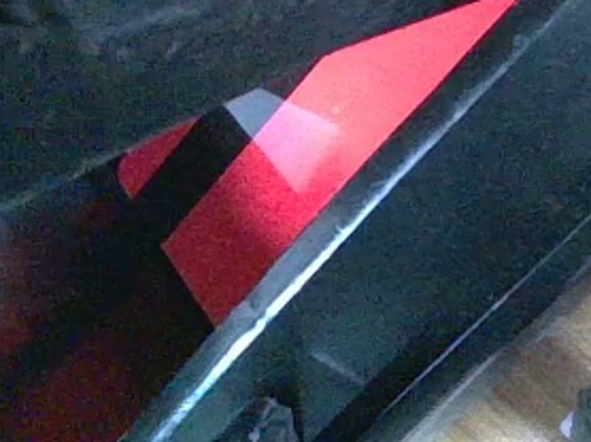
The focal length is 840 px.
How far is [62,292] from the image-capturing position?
0.128 metres

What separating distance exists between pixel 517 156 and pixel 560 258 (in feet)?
0.040

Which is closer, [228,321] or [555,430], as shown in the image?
[228,321]

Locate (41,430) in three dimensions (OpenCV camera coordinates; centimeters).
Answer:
(-2.9, 2.5, 10.6)

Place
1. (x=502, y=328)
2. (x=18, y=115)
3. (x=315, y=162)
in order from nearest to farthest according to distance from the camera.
(x=18, y=115), (x=502, y=328), (x=315, y=162)

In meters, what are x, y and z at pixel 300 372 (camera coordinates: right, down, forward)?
(0.001, 0.016, 0.092)

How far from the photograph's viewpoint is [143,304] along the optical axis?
0.443ft

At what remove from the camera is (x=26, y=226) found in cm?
13.8

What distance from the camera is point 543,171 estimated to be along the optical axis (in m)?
0.079

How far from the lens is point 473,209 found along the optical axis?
0.081 metres

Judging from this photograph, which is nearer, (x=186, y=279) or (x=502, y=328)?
(x=502, y=328)

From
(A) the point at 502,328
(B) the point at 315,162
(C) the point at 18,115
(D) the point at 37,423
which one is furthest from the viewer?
(B) the point at 315,162

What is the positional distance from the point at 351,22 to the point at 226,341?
1.44 inches

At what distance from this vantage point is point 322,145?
13.2 cm

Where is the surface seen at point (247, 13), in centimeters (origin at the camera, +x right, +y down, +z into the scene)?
(-0.4, -1.7, 6.9)

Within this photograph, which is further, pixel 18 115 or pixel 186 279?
pixel 186 279

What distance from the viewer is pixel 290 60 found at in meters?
0.075

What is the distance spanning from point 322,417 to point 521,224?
32 millimetres

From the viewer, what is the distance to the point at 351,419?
95 mm

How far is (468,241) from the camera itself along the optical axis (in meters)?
0.083

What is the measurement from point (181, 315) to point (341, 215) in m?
0.060
